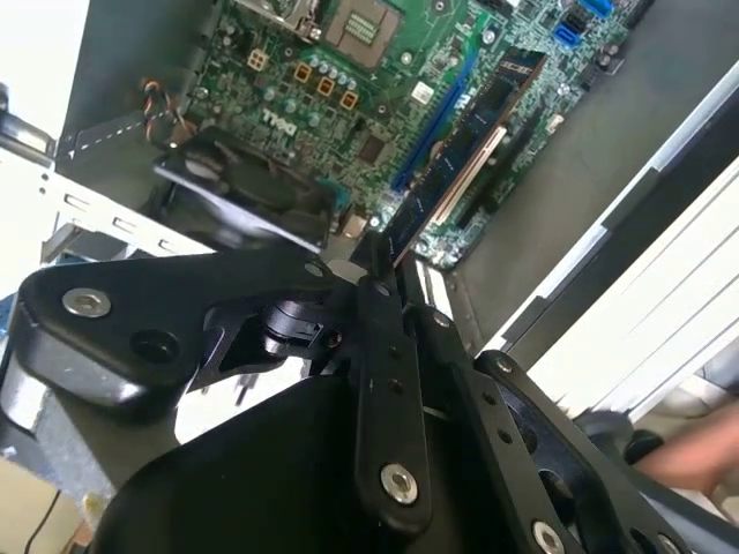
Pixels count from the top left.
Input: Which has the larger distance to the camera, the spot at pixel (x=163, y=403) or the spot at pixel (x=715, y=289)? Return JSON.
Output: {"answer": "spot at pixel (x=715, y=289)"}
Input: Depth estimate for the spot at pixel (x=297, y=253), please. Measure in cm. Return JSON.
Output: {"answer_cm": 11.7}
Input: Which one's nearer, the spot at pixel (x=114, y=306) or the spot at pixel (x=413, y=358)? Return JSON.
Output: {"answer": "spot at pixel (x=114, y=306)"}
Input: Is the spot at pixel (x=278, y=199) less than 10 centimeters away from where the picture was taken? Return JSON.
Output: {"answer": false}
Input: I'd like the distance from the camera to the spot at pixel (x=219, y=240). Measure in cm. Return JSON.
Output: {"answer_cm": 22.7}
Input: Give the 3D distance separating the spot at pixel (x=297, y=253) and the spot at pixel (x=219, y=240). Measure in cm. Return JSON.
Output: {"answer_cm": 12.4}
